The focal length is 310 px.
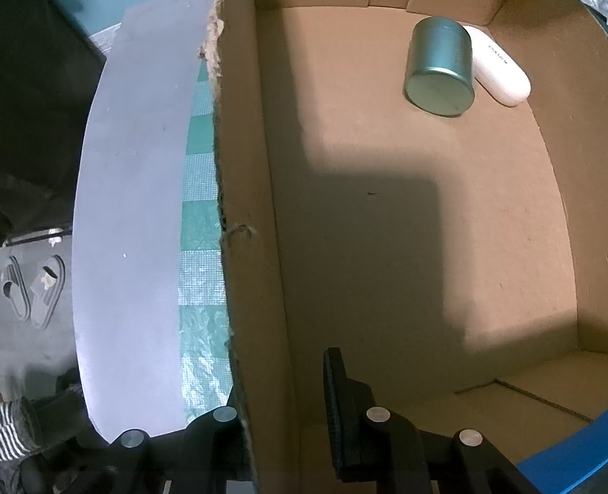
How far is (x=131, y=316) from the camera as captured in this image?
0.153 metres

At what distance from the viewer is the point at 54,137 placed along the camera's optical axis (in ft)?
1.575

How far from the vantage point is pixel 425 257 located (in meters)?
0.162

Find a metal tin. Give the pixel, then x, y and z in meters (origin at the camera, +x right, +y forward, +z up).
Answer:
(439, 68), at (0.076, 0.139, 0.103)

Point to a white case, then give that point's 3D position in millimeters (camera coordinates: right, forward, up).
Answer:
(500, 68), at (141, 160, 134)

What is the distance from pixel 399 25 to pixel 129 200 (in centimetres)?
23.9

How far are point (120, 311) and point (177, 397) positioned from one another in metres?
0.060

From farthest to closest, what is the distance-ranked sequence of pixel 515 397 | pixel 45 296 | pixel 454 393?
pixel 45 296, pixel 454 393, pixel 515 397

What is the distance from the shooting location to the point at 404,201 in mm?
167

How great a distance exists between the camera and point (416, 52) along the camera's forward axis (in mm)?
154

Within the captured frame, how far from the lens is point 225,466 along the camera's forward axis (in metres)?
0.060

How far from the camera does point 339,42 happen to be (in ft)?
0.611

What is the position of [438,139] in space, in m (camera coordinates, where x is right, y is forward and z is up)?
(0.085, 0.174, 0.070)

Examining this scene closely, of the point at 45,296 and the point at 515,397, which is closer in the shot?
the point at 515,397

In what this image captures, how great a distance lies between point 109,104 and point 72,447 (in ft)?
3.425

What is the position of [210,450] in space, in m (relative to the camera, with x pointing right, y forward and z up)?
(-0.023, 0.059, -0.048)

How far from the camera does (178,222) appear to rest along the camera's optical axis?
6.37 inches

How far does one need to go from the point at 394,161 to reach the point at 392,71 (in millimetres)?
74

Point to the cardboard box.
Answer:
(246,250)
